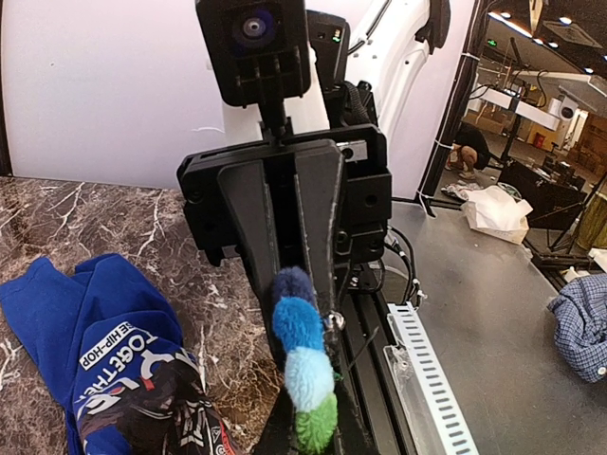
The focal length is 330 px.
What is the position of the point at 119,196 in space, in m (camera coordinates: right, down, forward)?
(-0.324, -0.052, 0.529)

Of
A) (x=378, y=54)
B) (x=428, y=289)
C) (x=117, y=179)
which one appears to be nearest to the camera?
(x=378, y=54)

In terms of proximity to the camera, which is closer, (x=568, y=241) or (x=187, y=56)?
(x=187, y=56)

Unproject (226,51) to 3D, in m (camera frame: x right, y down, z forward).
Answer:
(-0.025, -0.060, 0.099)

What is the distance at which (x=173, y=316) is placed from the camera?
331mm

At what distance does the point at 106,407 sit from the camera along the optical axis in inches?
6.51

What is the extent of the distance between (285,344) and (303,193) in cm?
5.8

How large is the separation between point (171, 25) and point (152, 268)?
0.42 m

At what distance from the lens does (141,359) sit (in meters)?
0.23

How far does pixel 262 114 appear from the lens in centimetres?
13.3

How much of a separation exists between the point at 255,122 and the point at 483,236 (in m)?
0.67

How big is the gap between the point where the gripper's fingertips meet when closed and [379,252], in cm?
9.4

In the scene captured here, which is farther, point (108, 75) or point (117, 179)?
point (117, 179)

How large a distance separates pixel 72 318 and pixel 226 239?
226 mm

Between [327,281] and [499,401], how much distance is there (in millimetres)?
363

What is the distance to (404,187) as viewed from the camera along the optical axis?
71.4 centimetres

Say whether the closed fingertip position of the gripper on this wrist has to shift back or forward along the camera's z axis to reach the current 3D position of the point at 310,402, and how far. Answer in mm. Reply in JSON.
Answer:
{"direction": "back", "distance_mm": 27}

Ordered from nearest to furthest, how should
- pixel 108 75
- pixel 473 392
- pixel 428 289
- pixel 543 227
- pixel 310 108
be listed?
1. pixel 310 108
2. pixel 473 392
3. pixel 428 289
4. pixel 108 75
5. pixel 543 227

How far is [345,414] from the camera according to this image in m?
0.07

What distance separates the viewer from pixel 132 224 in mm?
468

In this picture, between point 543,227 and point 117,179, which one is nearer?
point 117,179

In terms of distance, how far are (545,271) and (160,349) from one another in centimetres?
74.2

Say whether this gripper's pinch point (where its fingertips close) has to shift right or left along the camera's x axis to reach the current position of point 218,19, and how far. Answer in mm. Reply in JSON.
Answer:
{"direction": "left", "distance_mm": 28}

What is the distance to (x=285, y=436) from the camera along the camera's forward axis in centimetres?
6.5

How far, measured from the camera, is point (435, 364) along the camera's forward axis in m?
0.34

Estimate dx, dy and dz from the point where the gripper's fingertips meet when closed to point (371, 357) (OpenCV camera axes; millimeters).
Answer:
(82, 100, 258)

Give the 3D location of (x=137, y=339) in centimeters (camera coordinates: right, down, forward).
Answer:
(-13.6, 9.6, 23.9)
